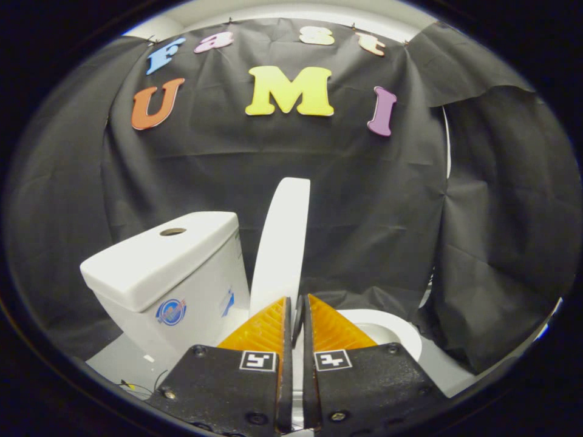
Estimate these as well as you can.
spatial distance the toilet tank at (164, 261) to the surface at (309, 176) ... 77 cm
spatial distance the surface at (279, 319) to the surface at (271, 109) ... 89 cm
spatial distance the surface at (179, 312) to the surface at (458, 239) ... 103 cm
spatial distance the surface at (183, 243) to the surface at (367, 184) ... 87 cm
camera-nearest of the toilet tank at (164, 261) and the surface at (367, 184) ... the toilet tank at (164, 261)
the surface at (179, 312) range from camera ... 18 cm
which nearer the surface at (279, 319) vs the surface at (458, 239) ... the surface at (279, 319)
